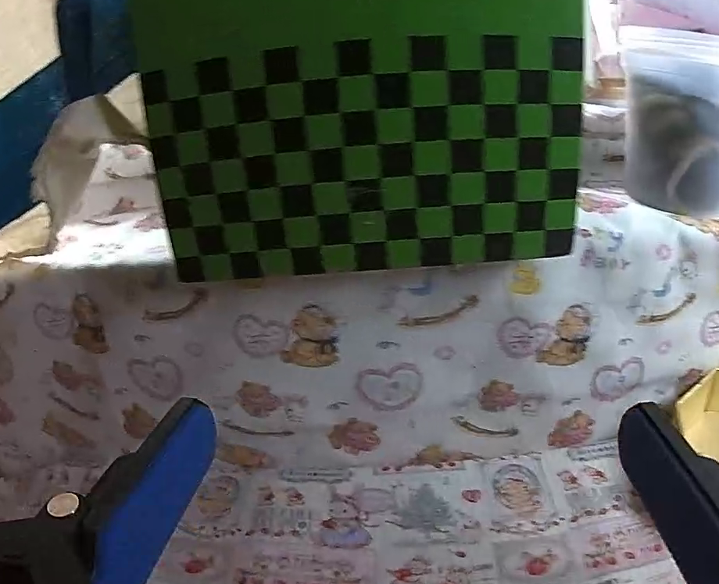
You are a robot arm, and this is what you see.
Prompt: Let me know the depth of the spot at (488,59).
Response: about 150 millimetres

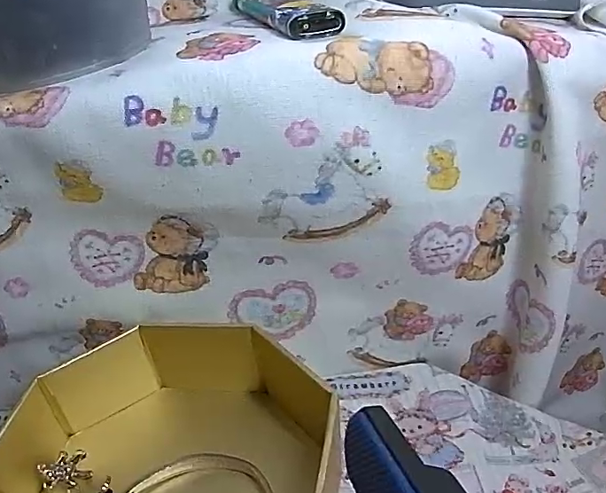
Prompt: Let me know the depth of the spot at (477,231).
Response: about 213 millimetres

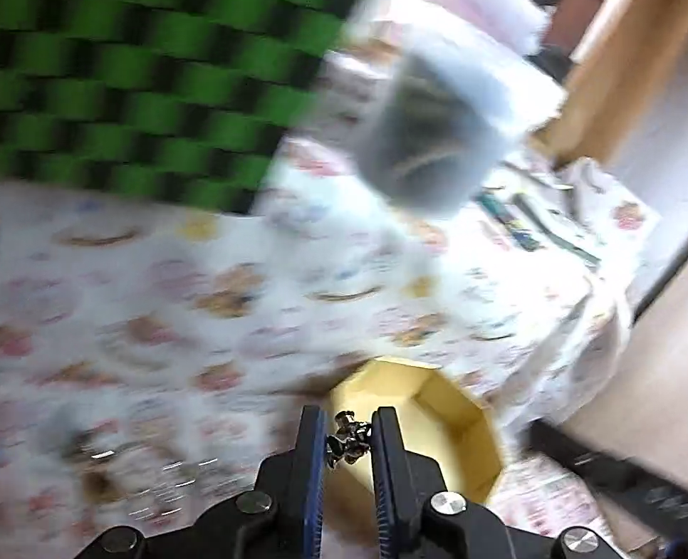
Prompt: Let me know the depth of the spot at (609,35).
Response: about 336 millimetres

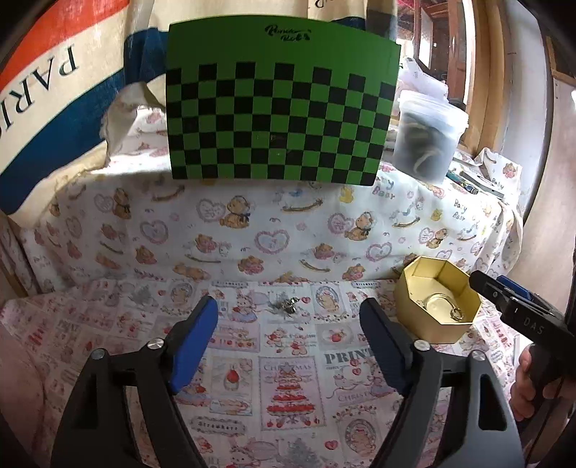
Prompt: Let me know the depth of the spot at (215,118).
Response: about 132 millimetres

